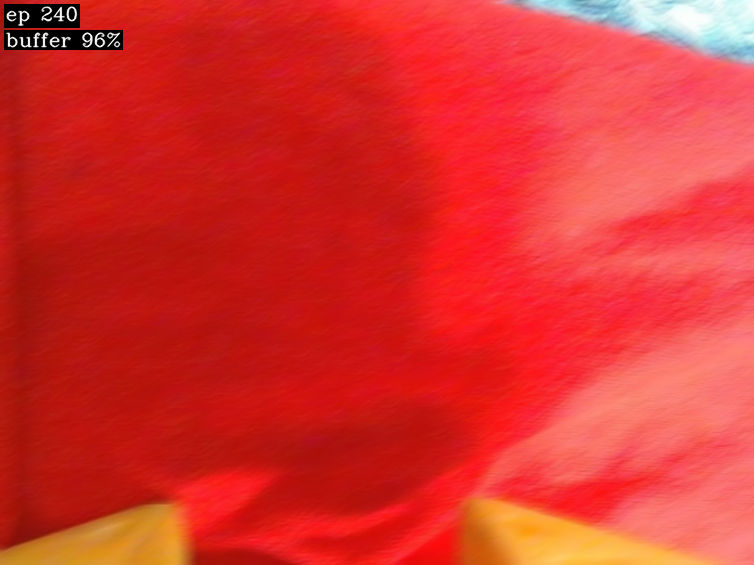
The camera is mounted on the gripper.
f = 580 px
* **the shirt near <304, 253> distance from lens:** 91mm
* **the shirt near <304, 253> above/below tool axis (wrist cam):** 41mm up
